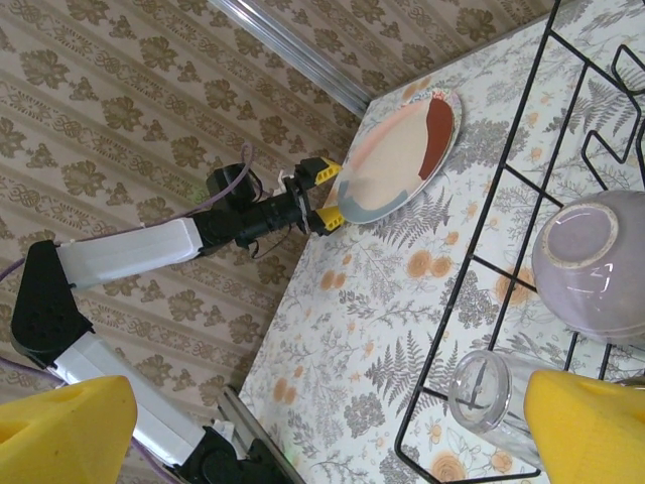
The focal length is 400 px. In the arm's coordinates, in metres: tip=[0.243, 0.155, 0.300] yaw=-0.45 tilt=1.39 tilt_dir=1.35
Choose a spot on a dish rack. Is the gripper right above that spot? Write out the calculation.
Dish rack: pixel (417, 392)
Spot straight below the gripper: right of the picture
Error right in the picture ≈ -0.102 m
Error up in the picture ≈ 0.095 m
Picture right, in the arm's axes = (cos(yaw), sin(yaw)) = (cos(-0.45), sin(-0.45)) = (0.900, -0.435)
Picture up, in the arm's axes = (-sin(yaw), cos(yaw)) = (0.435, 0.900)
Move = error right × picture right + error up × picture up = -0.102 × (0.900, -0.435) + 0.095 × (0.435, 0.900) = (-0.050, 0.130) m
Goal = tip + move = (0.243, 0.155) + (-0.050, 0.130) = (0.193, 0.285) m
Length of the move = √((-0.050)² + 0.130²) = 0.139 m
Lined up (within 0.02 m)? 0.139 ≥ 0.02, so no
